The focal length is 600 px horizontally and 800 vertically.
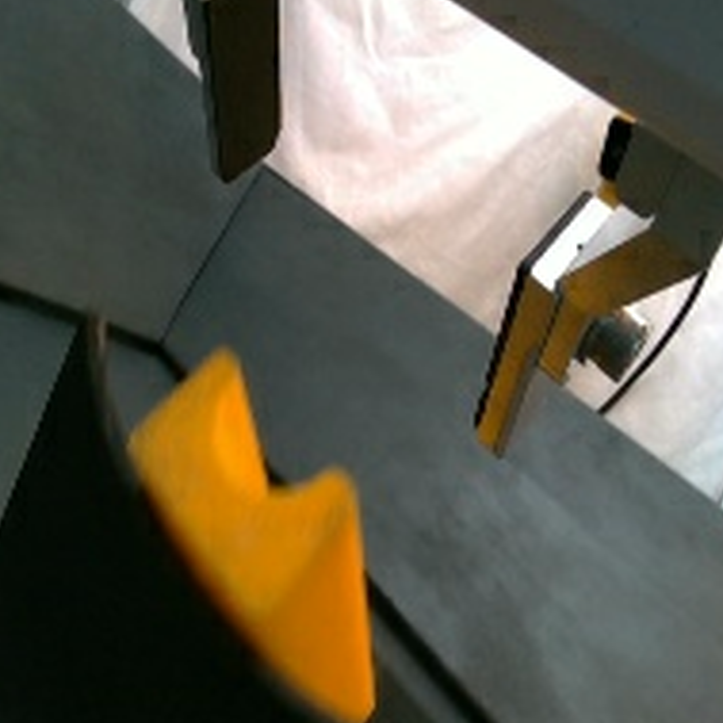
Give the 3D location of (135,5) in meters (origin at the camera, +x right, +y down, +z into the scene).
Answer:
(-0.347, -0.411, 0.907)

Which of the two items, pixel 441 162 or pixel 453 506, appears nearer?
pixel 453 506

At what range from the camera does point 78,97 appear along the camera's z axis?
412 mm

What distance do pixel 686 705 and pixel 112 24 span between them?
0.508 metres

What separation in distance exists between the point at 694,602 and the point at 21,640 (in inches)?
13.87

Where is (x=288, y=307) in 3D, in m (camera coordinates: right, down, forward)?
(-0.059, -0.032, 0.482)

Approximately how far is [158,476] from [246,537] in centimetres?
2.4

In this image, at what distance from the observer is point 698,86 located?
0.069m

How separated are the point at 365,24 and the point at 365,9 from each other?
0.053ft

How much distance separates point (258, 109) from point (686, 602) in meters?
0.333

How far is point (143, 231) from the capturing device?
0.450 meters

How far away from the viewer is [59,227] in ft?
1.250

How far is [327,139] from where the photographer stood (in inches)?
27.07

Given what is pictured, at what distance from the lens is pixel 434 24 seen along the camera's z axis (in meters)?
0.667

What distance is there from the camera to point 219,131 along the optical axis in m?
0.144

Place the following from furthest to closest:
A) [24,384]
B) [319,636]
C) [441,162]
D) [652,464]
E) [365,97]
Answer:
[365,97] > [441,162] > [652,464] > [24,384] > [319,636]

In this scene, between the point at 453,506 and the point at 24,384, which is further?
the point at 453,506

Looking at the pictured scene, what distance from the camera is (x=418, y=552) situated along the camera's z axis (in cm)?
35.9

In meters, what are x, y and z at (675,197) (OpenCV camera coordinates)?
(0.047, -0.018, 0.093)

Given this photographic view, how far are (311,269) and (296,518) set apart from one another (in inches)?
15.79

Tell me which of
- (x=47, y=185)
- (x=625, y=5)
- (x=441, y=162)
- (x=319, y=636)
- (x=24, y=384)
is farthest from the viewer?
(x=441, y=162)

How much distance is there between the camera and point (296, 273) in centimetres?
51.0

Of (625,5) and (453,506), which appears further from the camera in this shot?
(453,506)
